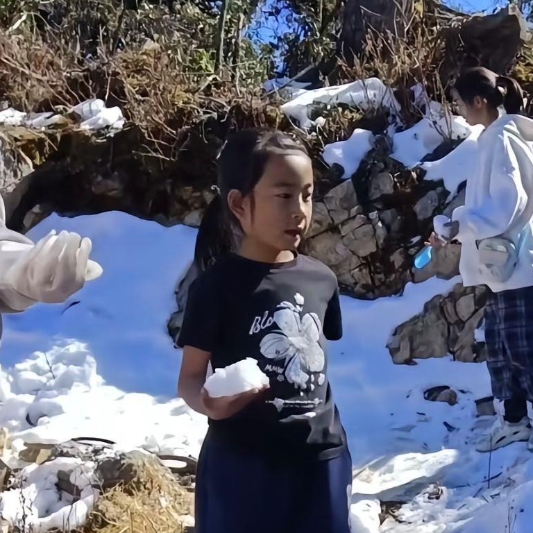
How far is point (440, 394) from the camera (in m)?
4.742
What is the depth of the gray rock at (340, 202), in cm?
604.3
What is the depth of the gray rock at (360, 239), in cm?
592.2
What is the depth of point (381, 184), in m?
6.047
